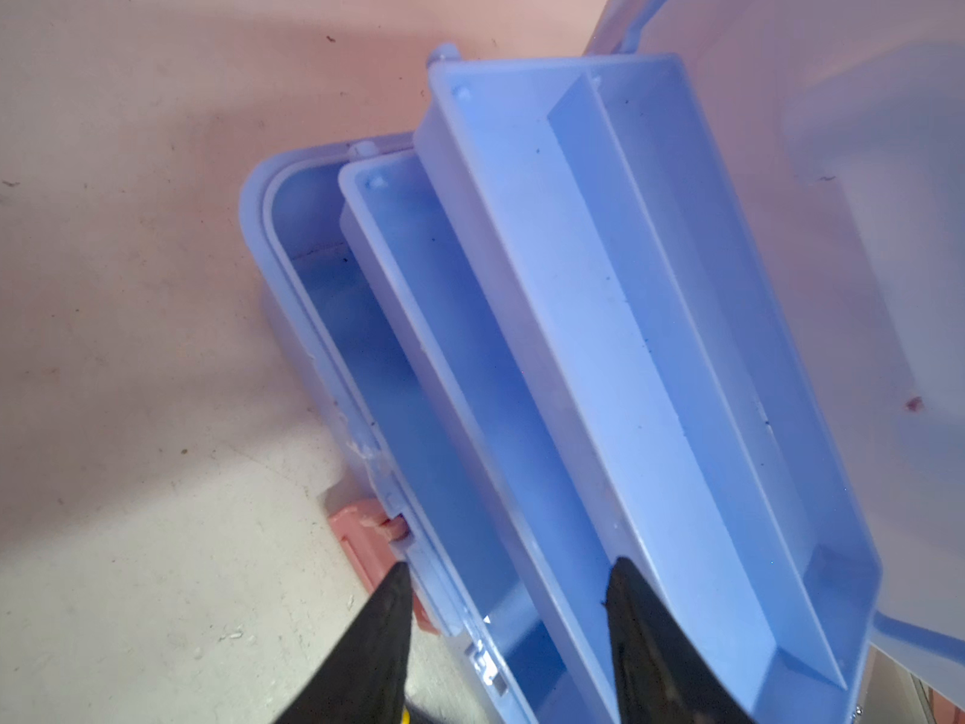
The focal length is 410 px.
Gripper pointing at the blue trays at (615, 352) with under 2 centimeters of offset from its axis?
=> no
What is the remaining forward travel for the fingers to reach the blue trays at (615, 352)? I need it in centimetres. A rough figure will do. Use a full sentence.
=> Along where the gripper points, the separation between its tips and the blue trays at (615, 352) is 4 centimeters.
